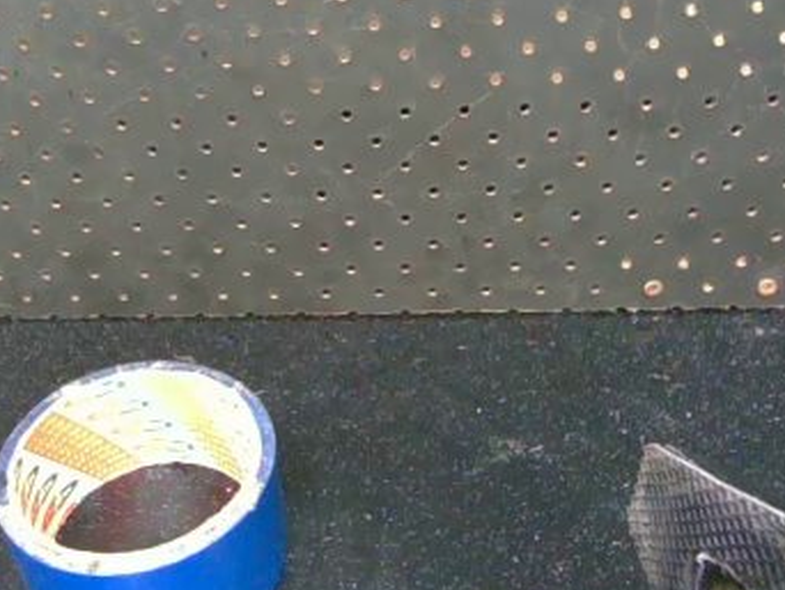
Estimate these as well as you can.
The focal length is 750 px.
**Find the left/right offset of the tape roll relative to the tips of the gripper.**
6.1 cm to the left

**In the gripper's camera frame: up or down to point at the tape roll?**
Down

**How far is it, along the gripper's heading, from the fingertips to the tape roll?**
13.8 cm

